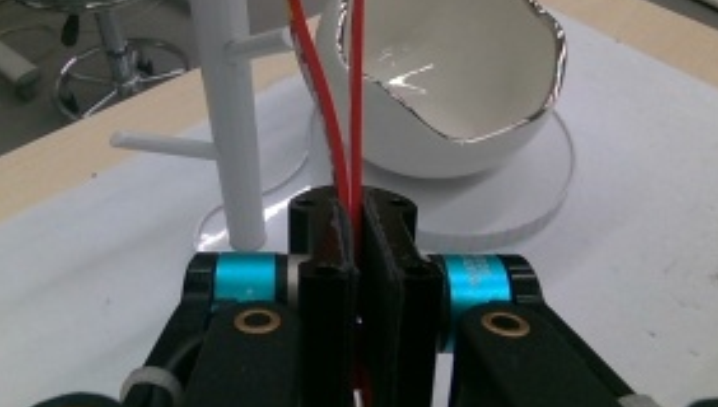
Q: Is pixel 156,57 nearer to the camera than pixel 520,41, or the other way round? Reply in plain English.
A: Looks like pixel 520,41.
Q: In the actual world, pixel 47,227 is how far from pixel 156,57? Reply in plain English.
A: I get 108.7 cm.
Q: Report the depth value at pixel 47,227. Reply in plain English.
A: The depth is 30.4 cm.
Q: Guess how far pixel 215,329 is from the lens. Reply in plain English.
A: Approximately 6.8 cm.
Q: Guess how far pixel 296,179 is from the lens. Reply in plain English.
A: That's 32.7 cm.
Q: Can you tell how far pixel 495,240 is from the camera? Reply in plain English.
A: I'd estimate 31.8 cm.
